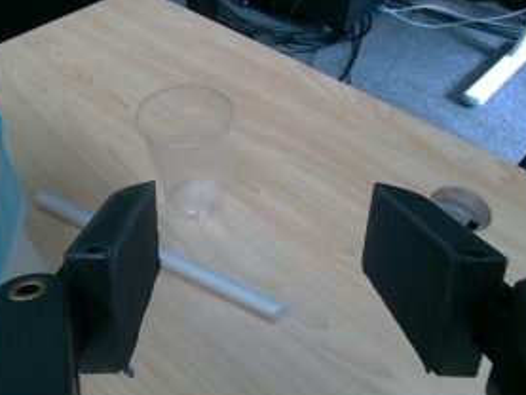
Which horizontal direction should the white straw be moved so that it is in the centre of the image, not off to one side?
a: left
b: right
b: right
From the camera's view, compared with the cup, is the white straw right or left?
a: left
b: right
a: left
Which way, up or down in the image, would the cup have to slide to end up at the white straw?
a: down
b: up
a: down
